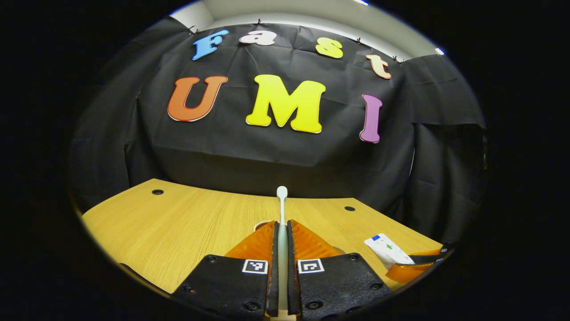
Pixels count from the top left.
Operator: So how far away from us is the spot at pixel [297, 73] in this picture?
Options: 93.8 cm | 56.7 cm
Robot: 56.7 cm
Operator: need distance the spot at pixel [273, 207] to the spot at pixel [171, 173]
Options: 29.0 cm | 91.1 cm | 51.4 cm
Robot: 51.4 cm
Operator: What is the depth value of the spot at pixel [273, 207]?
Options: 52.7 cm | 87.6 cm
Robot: 52.7 cm
